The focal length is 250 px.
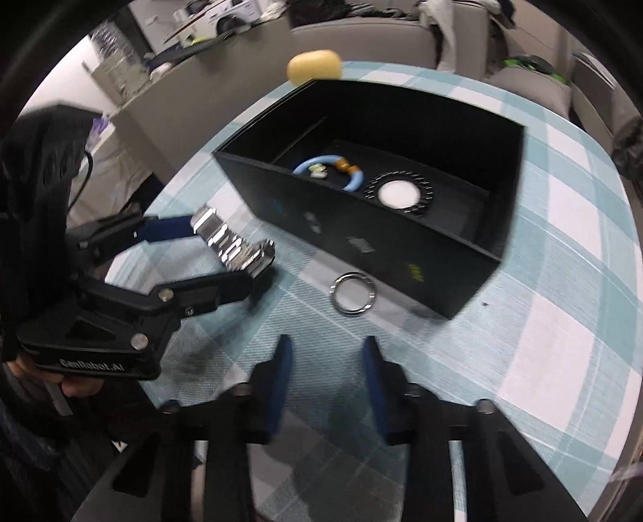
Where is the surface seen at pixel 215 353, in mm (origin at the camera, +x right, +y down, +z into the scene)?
(-80, 52, 155)

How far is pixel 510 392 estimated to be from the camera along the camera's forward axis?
10.6 centimetres

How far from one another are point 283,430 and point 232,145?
186 mm

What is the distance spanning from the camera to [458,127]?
133 millimetres

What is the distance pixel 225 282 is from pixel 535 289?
0.633 ft

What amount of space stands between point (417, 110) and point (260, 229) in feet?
0.51

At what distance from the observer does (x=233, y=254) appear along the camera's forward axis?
0.15 meters

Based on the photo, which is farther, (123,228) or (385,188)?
(385,188)

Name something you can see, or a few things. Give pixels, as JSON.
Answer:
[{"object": "ring", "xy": [353, 294]}]

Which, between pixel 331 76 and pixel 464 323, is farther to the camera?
pixel 331 76

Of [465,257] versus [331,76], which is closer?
[465,257]

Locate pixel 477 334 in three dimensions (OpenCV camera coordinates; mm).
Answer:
(88, 34, 126)

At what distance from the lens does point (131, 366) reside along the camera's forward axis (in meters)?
0.07

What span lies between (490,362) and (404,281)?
74mm

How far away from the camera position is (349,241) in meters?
0.13

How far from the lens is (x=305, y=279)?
164mm

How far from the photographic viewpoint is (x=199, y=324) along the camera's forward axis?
0.546ft

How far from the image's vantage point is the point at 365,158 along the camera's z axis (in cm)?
20.0
